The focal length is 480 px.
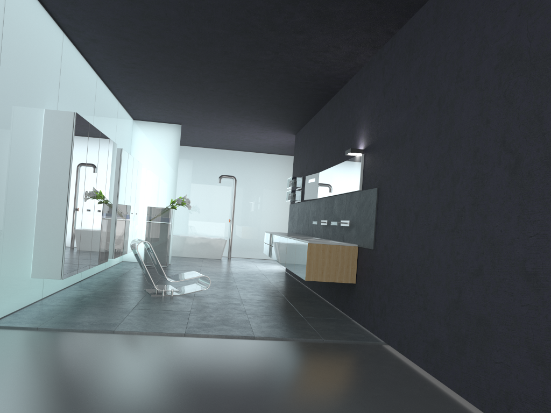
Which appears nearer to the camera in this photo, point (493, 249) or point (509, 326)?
point (509, 326)

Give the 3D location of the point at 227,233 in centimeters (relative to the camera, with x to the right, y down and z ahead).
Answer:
(-170, 57, 1681)

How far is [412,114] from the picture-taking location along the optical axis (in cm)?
526

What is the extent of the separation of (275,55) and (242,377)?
4.85m

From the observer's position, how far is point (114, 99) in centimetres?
1031

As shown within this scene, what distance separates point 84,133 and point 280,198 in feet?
35.1

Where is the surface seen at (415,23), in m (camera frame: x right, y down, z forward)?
(1.58, -2.19, 5.39)

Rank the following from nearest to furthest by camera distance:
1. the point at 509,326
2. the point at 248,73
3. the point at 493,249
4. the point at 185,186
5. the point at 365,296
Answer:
the point at 509,326 → the point at 493,249 → the point at 365,296 → the point at 248,73 → the point at 185,186

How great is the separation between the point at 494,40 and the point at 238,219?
1352cm

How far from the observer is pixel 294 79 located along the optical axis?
26.8 feet

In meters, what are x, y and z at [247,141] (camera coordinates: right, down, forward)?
(-0.86, -2.35, 14.87)

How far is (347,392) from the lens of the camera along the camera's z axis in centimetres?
385

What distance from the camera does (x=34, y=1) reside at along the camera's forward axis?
5664mm

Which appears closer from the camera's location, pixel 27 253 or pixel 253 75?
pixel 27 253

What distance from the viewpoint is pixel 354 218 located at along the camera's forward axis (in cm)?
708

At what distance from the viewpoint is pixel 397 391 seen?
13.0 ft

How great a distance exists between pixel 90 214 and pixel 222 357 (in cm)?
396

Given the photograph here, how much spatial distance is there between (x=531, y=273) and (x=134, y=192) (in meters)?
9.71

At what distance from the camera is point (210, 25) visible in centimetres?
615

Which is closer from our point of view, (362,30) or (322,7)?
(322,7)

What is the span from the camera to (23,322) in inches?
208

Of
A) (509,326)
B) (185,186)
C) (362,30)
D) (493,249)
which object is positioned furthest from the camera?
(185,186)

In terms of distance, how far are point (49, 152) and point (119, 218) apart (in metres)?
3.65
